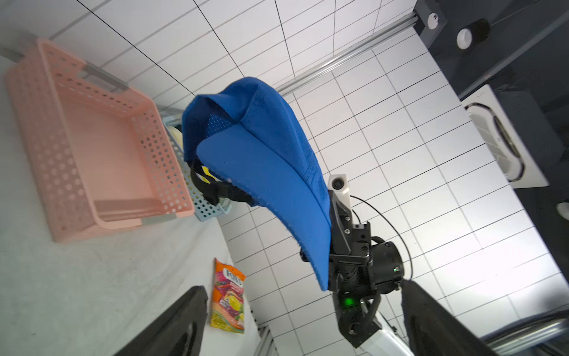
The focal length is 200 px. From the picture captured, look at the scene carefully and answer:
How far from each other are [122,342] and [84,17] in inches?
20.07

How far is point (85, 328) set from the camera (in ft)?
0.907

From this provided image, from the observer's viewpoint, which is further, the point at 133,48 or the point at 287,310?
the point at 287,310

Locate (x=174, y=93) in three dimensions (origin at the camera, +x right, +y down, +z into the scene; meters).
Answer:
(-0.352, -0.233, 0.582)

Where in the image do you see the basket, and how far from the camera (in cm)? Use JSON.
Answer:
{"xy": [92, 147], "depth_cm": 38.8}

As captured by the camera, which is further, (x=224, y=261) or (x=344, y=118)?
(x=344, y=118)

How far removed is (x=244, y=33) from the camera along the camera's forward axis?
51.4 cm

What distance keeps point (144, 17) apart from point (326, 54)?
0.550m

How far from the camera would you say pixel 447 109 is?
0.689 meters

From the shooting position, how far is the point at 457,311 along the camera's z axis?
0.622 meters

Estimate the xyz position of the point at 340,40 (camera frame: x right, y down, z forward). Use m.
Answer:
(0.159, -0.451, 0.695)

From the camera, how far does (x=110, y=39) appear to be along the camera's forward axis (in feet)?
1.293

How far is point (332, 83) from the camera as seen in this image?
75.6 cm

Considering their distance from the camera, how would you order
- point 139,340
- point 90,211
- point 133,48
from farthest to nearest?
point 133,48 → point 90,211 → point 139,340

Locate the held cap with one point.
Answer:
(271,184)

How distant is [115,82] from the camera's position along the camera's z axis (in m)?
0.406

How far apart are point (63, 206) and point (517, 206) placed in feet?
3.545

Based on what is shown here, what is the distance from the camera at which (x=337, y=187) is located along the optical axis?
1.062 ft

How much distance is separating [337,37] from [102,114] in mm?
693
